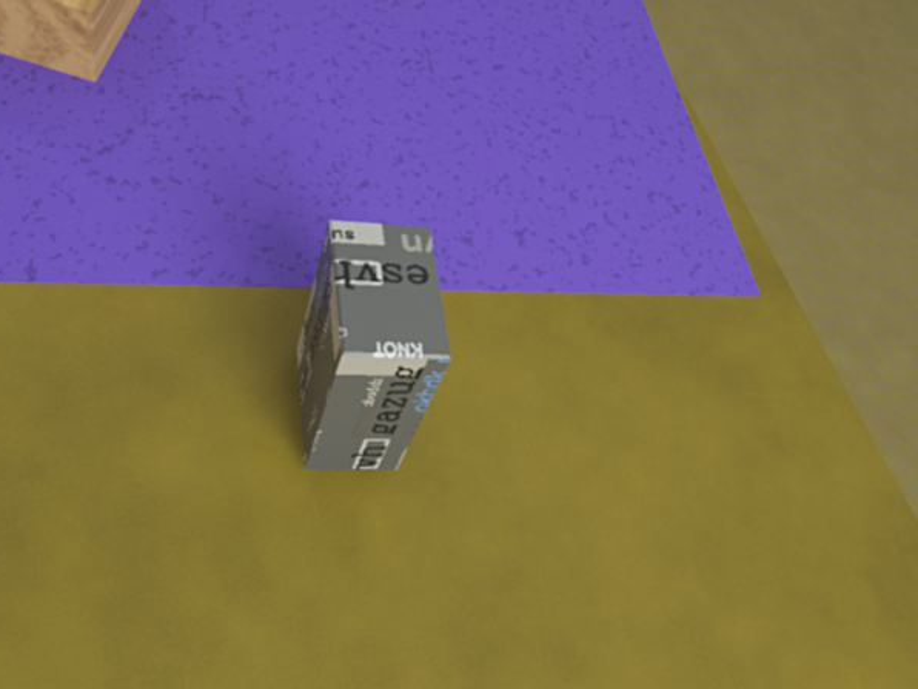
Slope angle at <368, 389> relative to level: 90 deg
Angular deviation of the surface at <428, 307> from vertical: 90 deg
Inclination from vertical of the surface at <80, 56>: 0 deg
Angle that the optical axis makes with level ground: 53 deg
